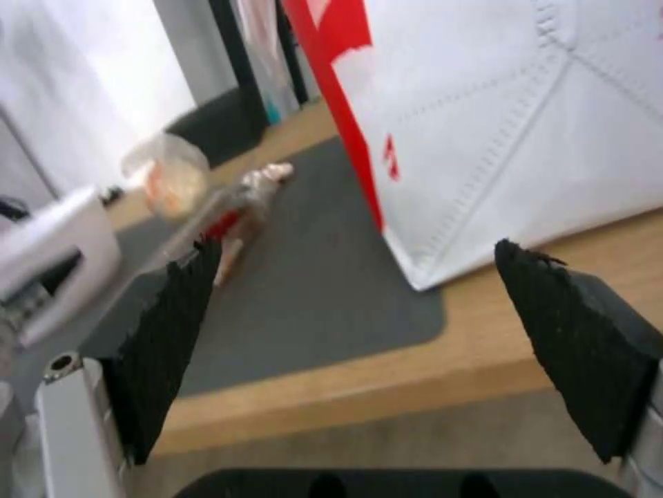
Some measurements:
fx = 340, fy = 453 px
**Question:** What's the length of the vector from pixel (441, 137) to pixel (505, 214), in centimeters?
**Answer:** Roughly 5.7 centimeters.

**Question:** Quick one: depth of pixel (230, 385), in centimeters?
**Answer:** 27.7 centimeters, roughly.

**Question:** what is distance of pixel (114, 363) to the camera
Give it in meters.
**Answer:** Maybe 0.074 meters.

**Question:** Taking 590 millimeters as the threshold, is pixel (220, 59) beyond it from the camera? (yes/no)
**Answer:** yes

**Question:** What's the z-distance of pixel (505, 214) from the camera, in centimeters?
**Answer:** Approximately 21.7 centimeters.

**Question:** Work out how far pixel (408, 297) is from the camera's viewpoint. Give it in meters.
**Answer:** Looks like 0.264 meters.

